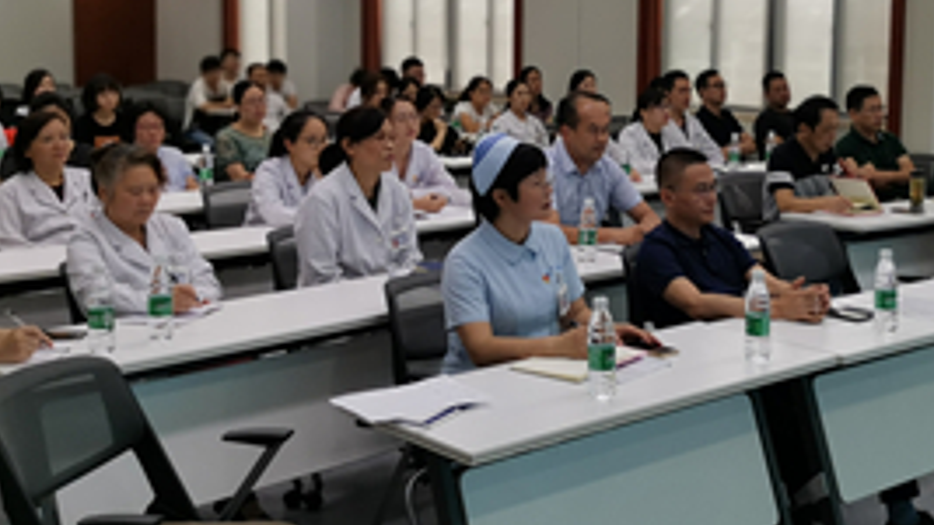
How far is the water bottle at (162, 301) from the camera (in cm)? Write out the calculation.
Opposite edges: (161, 263), (161, 338)
Real span: about 19.9 cm
Span in pixels = 338 - 263 = 75 px
Focal length: about 1310 px
Depth = focal length * real span / span in pixels = 1310 * 19.9 / 75 = 347.6 cm
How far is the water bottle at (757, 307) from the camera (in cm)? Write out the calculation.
Opposite edges: (757, 266), (757, 361)
Real span: about 24.8 cm
Span in pixels = 361 - 266 = 95 px
Depth = focal length * real span / span in pixels = 1310 * 24.8 / 95 = 342.0 cm
